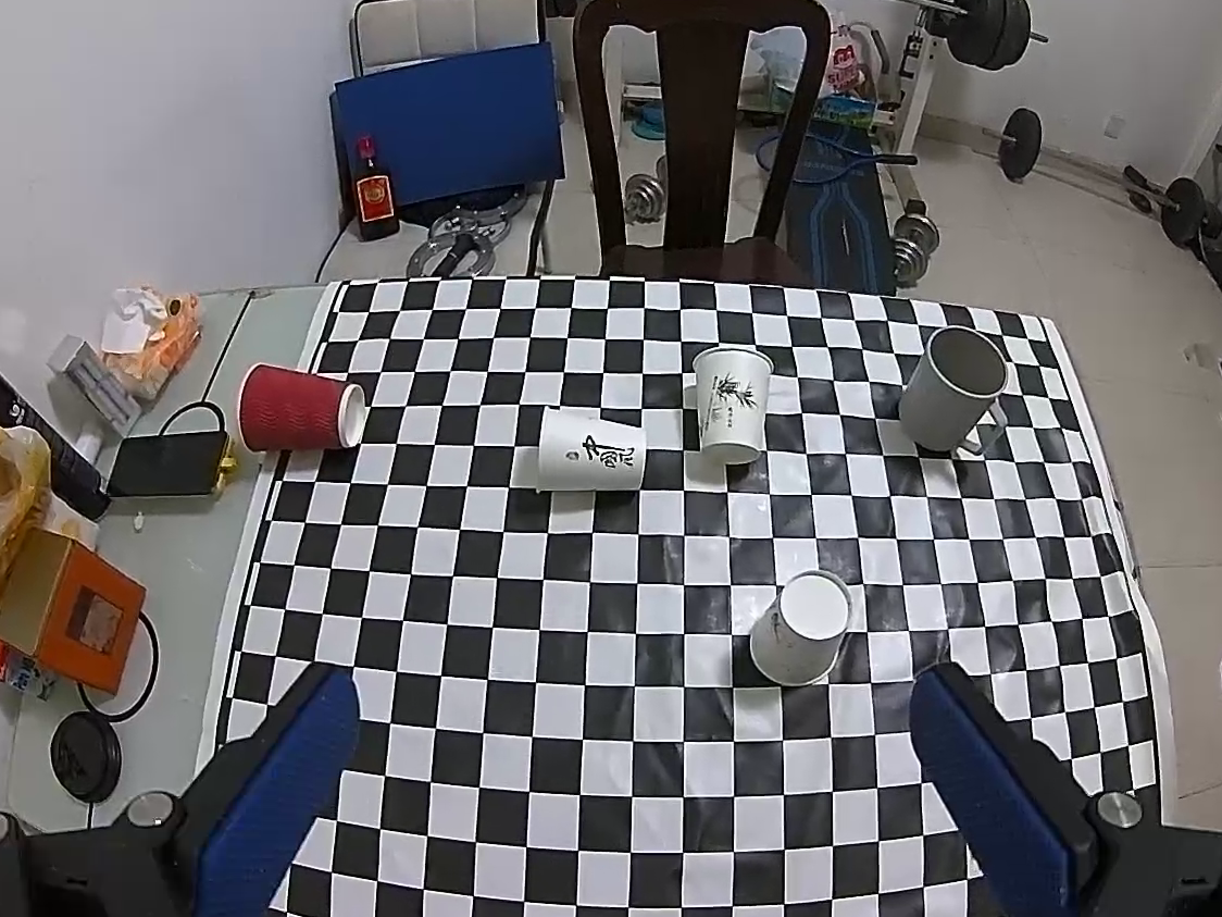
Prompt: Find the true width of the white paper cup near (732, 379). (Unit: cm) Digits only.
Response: 6.2

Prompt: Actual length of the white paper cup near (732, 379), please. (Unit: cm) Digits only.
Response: 10.5

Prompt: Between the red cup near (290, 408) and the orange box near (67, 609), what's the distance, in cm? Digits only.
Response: 28.5

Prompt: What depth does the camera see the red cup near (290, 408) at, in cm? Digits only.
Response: 55.4

